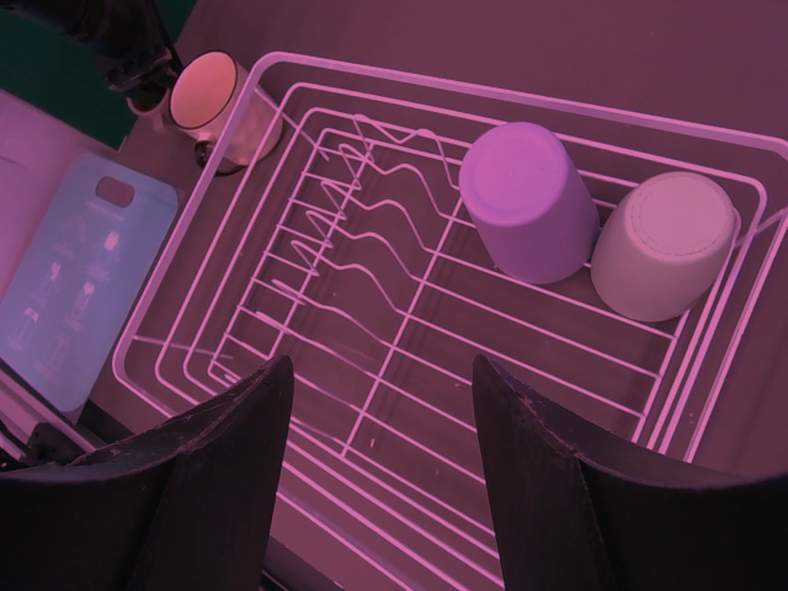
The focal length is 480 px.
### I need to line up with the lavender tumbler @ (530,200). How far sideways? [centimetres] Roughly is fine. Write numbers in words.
Right eight centimetres.

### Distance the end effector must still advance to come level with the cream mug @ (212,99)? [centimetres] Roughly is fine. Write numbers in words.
Thirty-nine centimetres.

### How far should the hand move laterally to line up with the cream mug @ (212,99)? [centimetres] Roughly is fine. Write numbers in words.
Left eighteen centimetres.

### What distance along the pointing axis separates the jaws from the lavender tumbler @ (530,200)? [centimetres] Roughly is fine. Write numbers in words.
Thirteen centimetres.

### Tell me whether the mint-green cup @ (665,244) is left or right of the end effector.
Right.

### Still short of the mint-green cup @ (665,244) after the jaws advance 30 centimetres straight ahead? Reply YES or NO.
NO.

